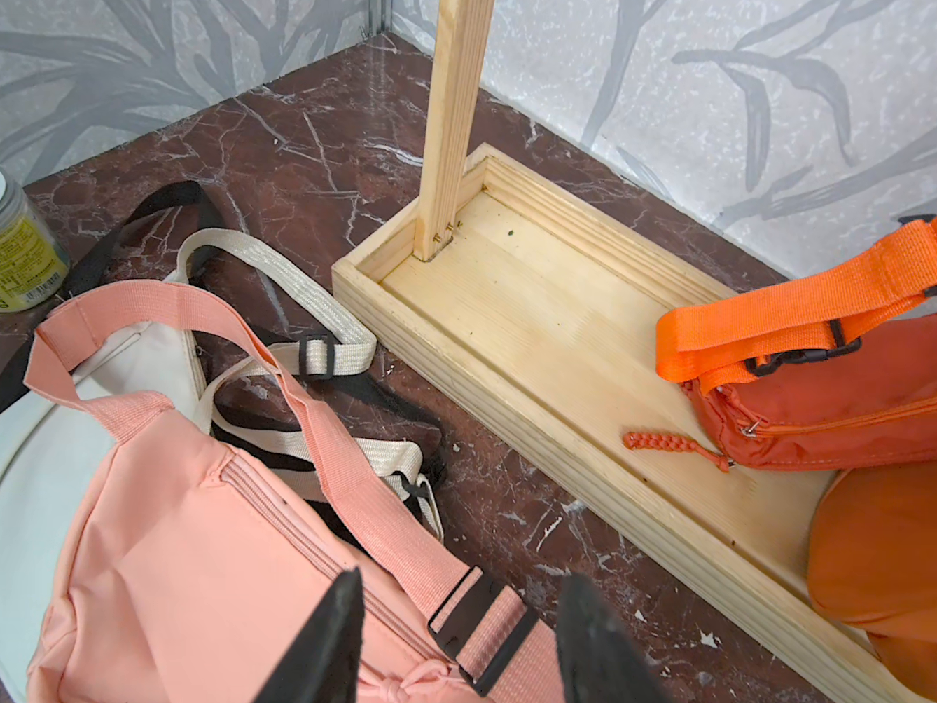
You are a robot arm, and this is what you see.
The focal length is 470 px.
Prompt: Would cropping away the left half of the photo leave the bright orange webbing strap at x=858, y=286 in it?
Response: yes

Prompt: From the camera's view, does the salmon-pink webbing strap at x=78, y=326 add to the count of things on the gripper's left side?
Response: yes

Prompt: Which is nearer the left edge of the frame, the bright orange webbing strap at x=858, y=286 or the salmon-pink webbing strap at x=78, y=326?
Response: the salmon-pink webbing strap

